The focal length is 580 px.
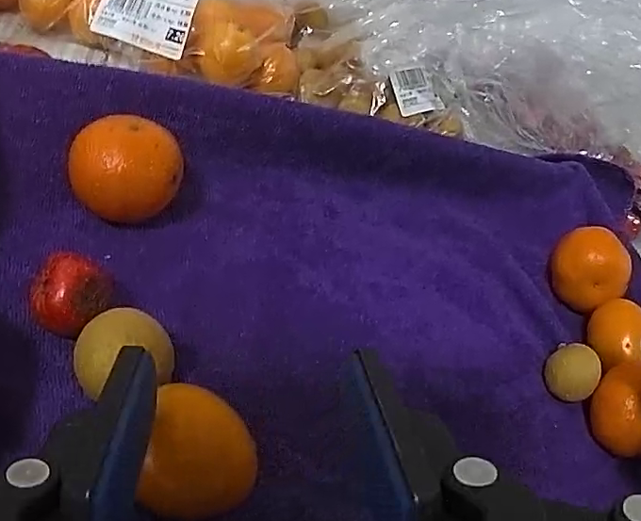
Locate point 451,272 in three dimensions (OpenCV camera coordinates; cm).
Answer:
(5.9, 0.6, 25.7)

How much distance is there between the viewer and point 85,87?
0.200 meters

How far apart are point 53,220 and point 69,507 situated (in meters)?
0.137

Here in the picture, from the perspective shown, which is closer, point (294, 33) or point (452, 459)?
point (452, 459)

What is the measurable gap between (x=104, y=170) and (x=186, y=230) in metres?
0.040

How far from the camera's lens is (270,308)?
0.654 feet

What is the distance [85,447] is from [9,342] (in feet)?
0.269

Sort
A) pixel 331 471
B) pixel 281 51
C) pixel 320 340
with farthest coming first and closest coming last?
pixel 281 51 → pixel 320 340 → pixel 331 471

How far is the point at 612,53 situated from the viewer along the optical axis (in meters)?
0.304

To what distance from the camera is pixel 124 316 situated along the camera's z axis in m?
0.145

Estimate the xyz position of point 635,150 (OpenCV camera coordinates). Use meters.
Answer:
(0.272, -0.087, 0.436)

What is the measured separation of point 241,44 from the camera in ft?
0.938

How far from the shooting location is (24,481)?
70mm

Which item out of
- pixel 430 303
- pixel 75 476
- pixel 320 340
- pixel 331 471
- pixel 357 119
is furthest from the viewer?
pixel 357 119

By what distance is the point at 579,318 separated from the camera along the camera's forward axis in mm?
270

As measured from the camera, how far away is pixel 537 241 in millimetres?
301

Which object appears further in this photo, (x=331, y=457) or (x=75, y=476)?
(x=331, y=457)

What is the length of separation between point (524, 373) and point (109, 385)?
7.07 inches

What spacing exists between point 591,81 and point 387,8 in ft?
0.442

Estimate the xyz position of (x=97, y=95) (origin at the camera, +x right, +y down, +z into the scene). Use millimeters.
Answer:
(-85, -63, 203)

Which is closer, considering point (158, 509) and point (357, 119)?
point (158, 509)

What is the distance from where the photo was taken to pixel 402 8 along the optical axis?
1.025ft

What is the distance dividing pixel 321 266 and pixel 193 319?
62mm
